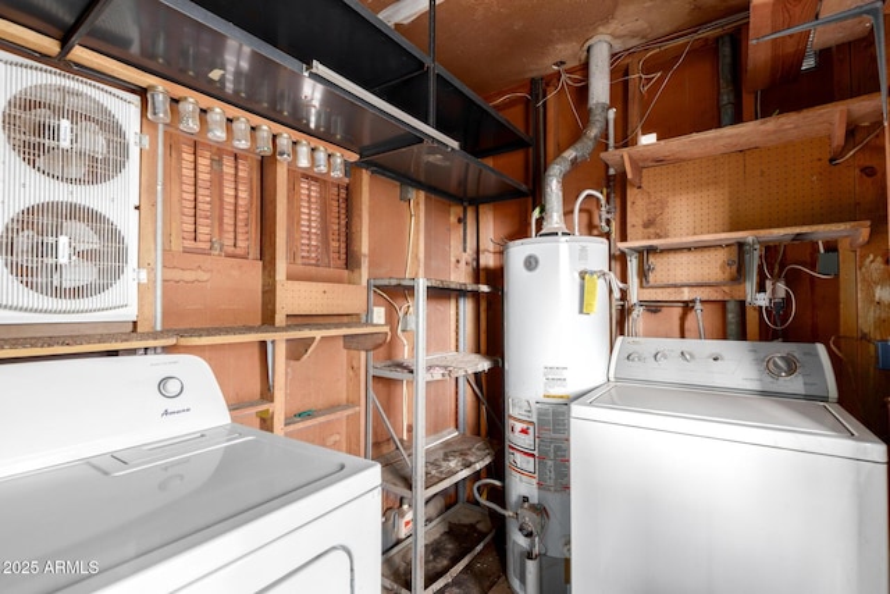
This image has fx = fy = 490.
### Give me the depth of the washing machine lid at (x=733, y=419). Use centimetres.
114.4 centimetres

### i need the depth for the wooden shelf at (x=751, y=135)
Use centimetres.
149.3 centimetres

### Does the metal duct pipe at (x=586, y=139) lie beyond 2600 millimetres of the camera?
no

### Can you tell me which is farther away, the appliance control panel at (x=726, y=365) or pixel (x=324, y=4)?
the appliance control panel at (x=726, y=365)

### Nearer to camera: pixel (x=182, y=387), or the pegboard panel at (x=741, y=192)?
pixel (x=182, y=387)

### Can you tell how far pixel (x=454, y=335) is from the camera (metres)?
2.236 metres

